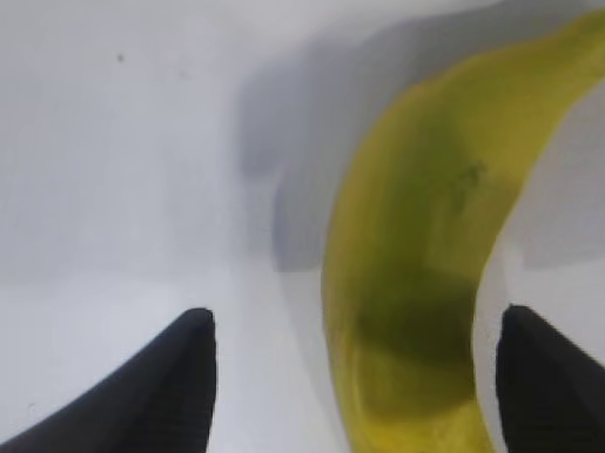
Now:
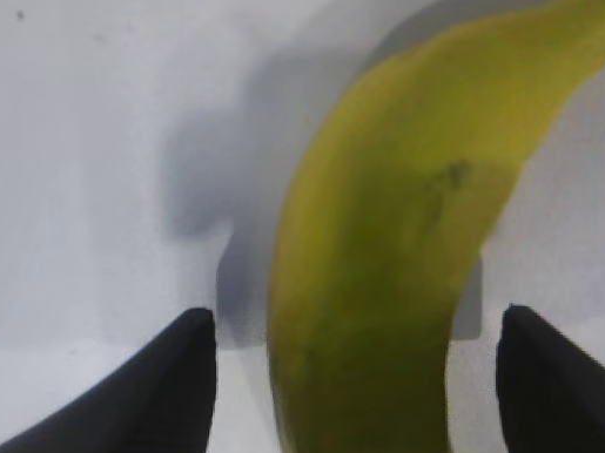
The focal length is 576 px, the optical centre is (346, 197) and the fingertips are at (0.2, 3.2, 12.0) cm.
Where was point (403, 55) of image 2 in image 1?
[430, 82]
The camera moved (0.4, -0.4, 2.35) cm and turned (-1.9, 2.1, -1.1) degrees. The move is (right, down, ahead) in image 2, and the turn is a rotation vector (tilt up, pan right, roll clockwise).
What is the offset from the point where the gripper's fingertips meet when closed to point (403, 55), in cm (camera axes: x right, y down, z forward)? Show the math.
Same point in image 1: (430, 82)
Lens distortion: small
Corrected for the turn = (430, 82) rotated by (1.9, -2.1, 1.1) degrees = (411, 64)
Shift in y = 64 - 55 = 9 px, too small to triangulate
Depth: about 10.1 cm
Right of the camera = (x - centre x) * depth / focal length = (403 - 346) * 10.1 / 576 = 1.0 cm
Down from the camera = (y - centre y) * depth / focal length = (55 - 197) * 10.1 / 576 = -2.5 cm
From the fingertips = (right, down, depth) - fingertips = (1.0, -2.5, 10.1) - (0.2, 3.2, 12.0) = (0.8, -5.7, -1.9) cm
Is that point where the fingertips would close? no
